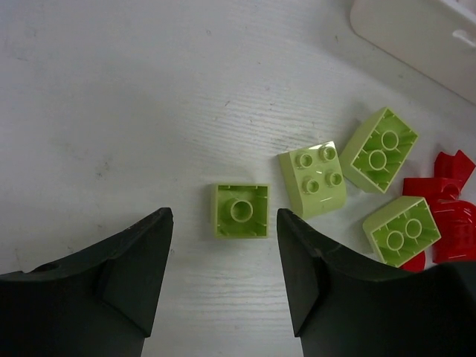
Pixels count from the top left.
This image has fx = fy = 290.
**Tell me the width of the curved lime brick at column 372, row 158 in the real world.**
36mm

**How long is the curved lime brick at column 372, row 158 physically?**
51mm

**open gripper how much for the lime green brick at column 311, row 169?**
35mm

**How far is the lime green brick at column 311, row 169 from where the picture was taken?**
177mm

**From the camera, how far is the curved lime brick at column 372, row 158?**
190mm

